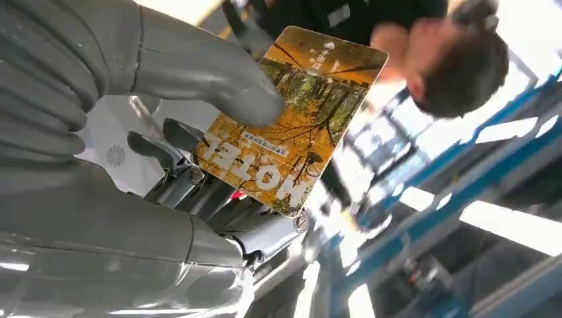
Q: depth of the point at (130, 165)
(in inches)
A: 48.0
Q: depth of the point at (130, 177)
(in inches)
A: 48.1
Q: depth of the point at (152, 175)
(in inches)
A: 47.2
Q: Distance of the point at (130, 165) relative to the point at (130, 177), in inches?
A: 1.9
